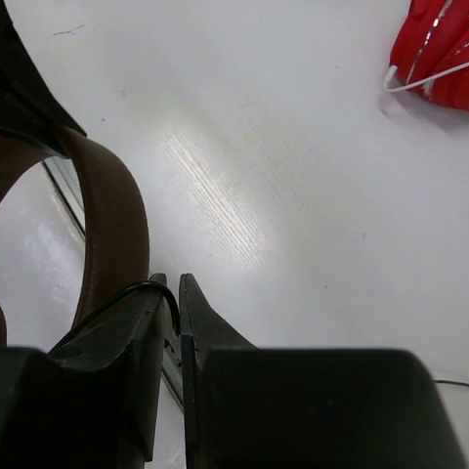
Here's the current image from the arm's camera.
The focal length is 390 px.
Q: If someone wants to set a spoon beside the headphones at column 440, row 58 on the same side as the gripper, which side, right or left, in the camera's view should they use?
A: left
Q: If a tool sweeps the headphones at column 440, row 58 leftward in the camera image, does the headphones at column 440, row 58 get closer to the brown headband at column 116, row 229?
A: yes
Q: If this were one lens of a stereo pair, which would show the smaller disparity between left and right images: the headphones at column 440, row 58 or the brown headband at column 116, row 229?
A: the headphones
